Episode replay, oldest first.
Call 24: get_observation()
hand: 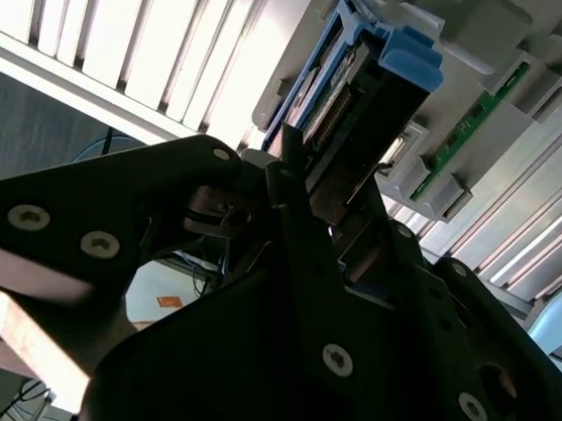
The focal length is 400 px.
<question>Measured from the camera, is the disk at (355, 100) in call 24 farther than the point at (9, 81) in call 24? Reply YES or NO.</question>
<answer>NO</answer>
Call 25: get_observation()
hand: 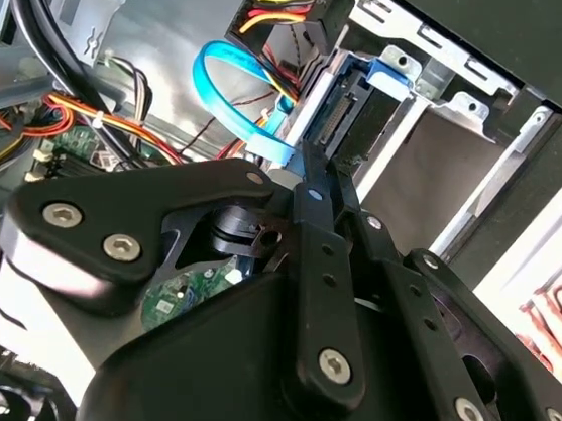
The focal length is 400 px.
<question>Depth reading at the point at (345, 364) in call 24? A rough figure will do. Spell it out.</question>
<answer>seven centimetres</answer>
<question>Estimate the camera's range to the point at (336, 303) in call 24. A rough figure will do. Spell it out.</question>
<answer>eight centimetres</answer>
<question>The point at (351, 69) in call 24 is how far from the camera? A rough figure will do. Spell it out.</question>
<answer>fourteen centimetres</answer>
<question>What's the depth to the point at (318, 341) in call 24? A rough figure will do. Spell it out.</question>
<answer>seven centimetres</answer>
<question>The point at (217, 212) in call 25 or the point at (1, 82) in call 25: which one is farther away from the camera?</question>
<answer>the point at (1, 82) in call 25</answer>
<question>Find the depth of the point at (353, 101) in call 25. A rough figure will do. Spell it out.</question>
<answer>seventeen centimetres</answer>
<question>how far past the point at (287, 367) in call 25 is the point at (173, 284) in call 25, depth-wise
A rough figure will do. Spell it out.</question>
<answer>thirty centimetres</answer>
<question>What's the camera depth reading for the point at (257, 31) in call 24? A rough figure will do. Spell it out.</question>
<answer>thirty-one centimetres</answer>
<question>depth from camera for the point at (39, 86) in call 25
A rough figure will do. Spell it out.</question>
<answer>twenty-six centimetres</answer>
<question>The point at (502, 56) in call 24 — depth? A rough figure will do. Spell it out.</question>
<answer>seventeen centimetres</answer>
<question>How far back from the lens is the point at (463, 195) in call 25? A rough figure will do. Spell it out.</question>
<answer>twenty centimetres</answer>
